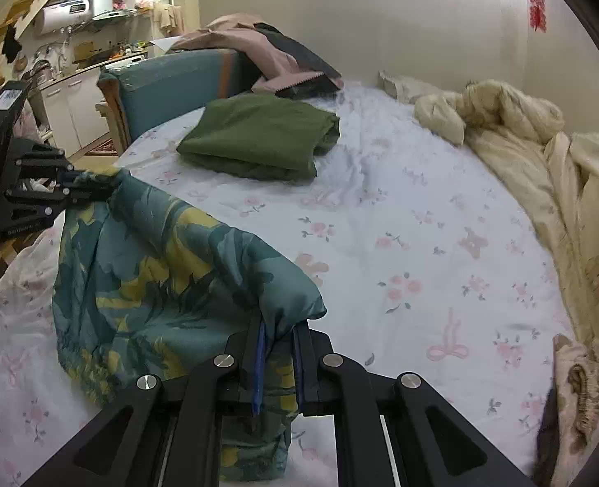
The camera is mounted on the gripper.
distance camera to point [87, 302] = 15 cm
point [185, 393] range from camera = 6 cm
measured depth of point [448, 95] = 65 cm
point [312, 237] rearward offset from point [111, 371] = 18 cm
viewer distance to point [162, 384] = 6 cm
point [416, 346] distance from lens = 21 cm
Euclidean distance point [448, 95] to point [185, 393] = 98 cm
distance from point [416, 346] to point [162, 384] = 22 cm
